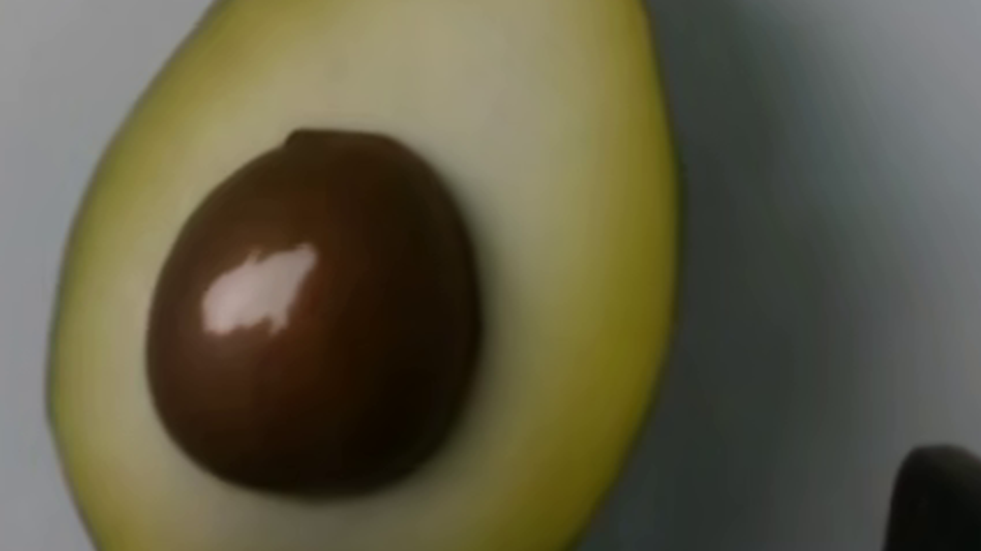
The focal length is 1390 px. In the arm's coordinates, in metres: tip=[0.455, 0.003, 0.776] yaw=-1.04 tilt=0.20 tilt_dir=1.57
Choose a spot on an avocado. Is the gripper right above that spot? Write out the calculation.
Avocado: at (368, 277)
Spot straight below the gripper: (368, 431)
Error right in the picture: about 0.000 m
Error up in the picture: about 0.014 m
Picture right, in the arm's axes = (cos(yaw), sin(yaw)) = (cos(-1.04), sin(-1.04)) = (0.506, -0.862)
Picture up, in the arm's axes = (-sin(yaw), cos(yaw)) = (0.862, 0.506)
Move = error right * picture right + error up * picture up = 0.000 * (0.506, -0.862) + 0.014 * (0.862, 0.506) = (0.012, 0.007) m
New position = tip + move = (0.455, 0.003) + (0.012, 0.007) = (0.467, 0.010) m
Length of the move = sqrt(0.012^2 + 0.007^2) = 0.014 m
Lined up (within 0.02 m)? 0.014 < 0.02, so yes
